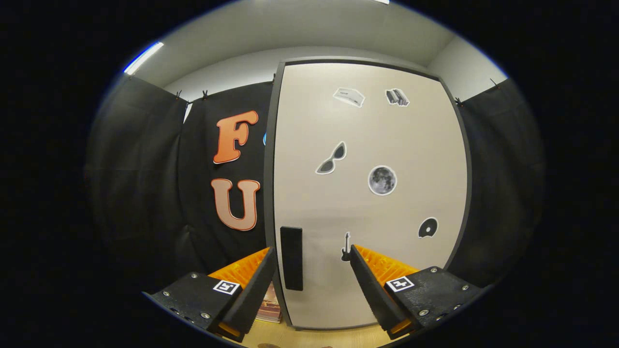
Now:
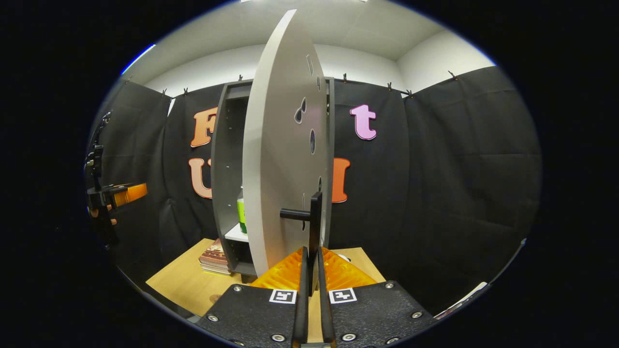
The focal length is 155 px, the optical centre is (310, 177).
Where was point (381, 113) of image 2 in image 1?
hidden
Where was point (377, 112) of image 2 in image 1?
hidden
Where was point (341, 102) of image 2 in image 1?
hidden
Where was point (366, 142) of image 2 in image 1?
hidden
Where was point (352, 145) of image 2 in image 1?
hidden
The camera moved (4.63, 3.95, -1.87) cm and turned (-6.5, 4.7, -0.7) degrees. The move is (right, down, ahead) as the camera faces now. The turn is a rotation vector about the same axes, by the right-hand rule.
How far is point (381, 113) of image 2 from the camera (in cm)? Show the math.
In image 1: hidden, so can't triangulate
Estimated depth ≈ 62.2 cm
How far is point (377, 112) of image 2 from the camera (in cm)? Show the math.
In image 1: hidden, so can't triangulate
Estimated depth ≈ 62.0 cm
